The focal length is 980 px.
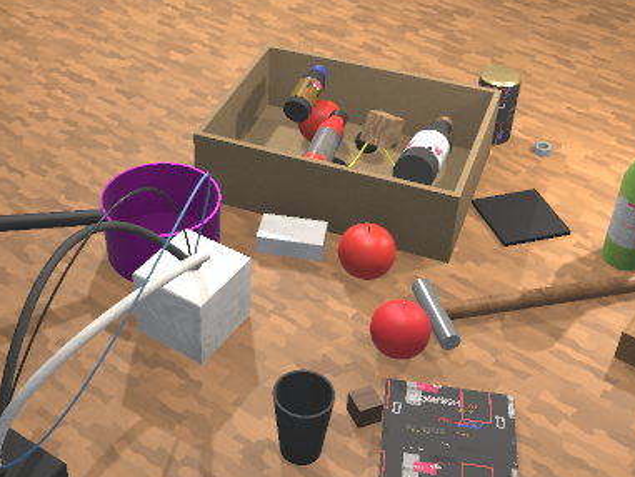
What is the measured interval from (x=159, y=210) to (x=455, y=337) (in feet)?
1.597

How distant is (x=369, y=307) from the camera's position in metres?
1.357

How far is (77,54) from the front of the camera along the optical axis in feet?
6.063

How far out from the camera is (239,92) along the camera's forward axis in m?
1.567

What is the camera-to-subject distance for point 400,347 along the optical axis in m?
1.246

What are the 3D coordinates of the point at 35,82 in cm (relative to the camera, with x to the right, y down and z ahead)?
(-52.2, -28.8, 176.2)

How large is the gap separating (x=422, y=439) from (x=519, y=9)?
117.3 cm

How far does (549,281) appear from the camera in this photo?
142.0 cm

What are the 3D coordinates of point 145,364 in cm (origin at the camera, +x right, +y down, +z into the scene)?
(-22.0, 16.2, 125.3)

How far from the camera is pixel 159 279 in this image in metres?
1.079

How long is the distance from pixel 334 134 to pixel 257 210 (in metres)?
0.172

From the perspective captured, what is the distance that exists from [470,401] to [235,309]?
31.4cm

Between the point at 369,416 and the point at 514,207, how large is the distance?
49.0cm

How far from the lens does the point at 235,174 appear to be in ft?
4.814

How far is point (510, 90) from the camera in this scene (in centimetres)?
160.2

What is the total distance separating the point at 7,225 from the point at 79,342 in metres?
0.346

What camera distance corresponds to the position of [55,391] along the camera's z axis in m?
1.209

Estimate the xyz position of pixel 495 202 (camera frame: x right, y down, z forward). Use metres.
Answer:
(0.272, -0.056, 1.540)
